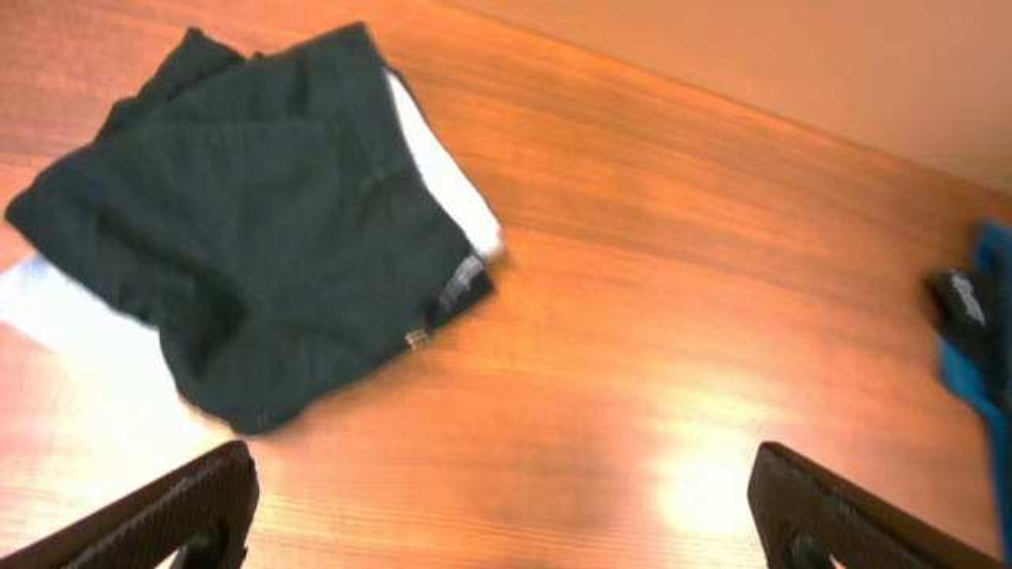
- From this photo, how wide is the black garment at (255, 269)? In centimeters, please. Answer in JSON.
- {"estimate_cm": 26.3}
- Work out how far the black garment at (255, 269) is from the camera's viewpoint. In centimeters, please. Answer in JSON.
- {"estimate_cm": 36.5}
